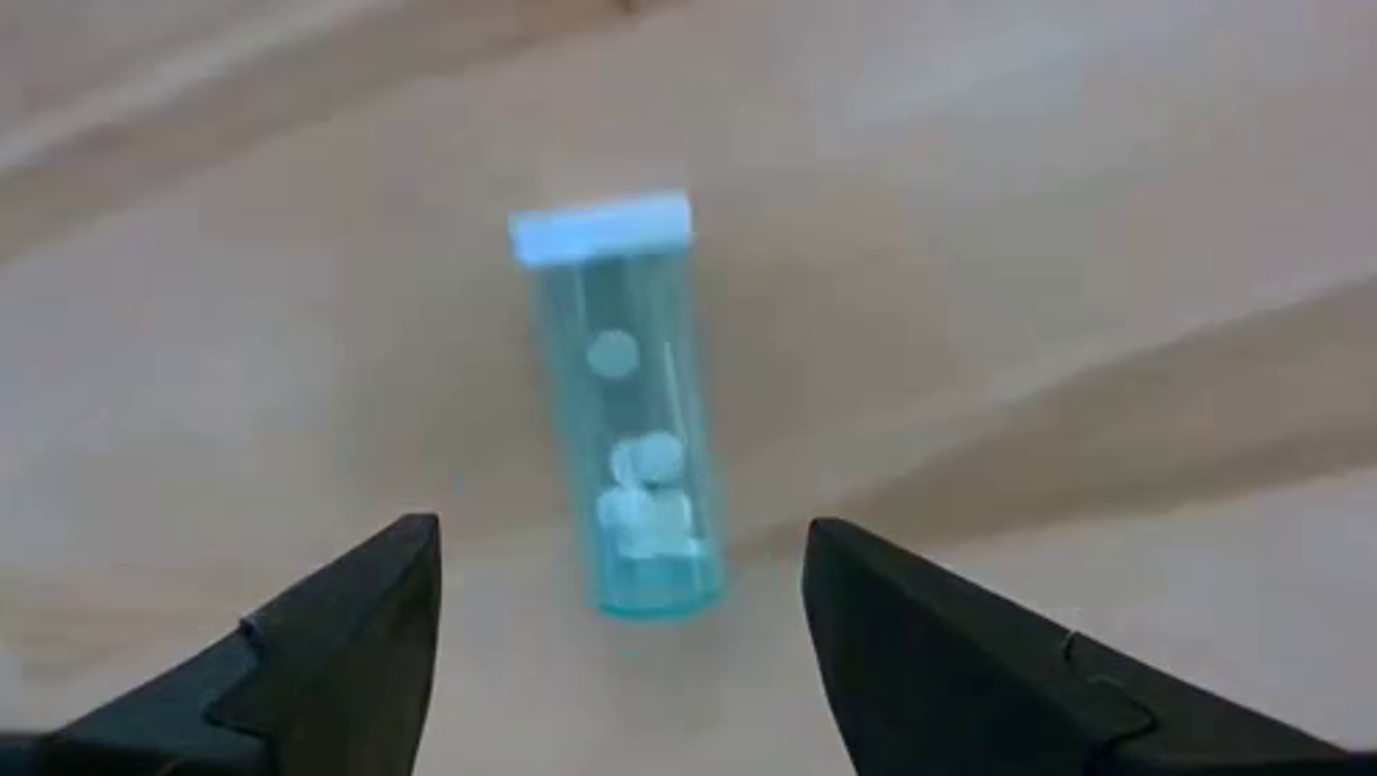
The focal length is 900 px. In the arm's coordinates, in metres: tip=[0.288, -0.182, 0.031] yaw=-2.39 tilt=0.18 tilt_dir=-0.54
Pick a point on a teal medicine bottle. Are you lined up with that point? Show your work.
Teal medicine bottle: at (627, 426)
Going straight down, the gripper lands at: (631, 481)
Offset right in the picture ≈ -0.001 m
Offset up in the picture ≈ 0.009 m
Picture right, in the arm's axes = (cos(yaw), sin(yaw)) = (cos(-2.39), sin(-2.39)) = (-0.731, -0.683)
Picture up, in the arm's axes = (-sin(yaw), cos(yaw)) = (0.683, -0.731)
Move = offset right × picture right + offset up × picture up = -0.001 × (-0.731, -0.683) + 0.009 × (0.683, -0.731) = (0.007, -0.006) m
Goal = tip + move = (0.288, -0.182) + (0.007, -0.006) = (0.295, -0.188) m
Distance to move = √(0.007² + (-0.006)²) = 0.009 m
Lined up (within 0.02 m)? 0.009 < 0.02, so yes
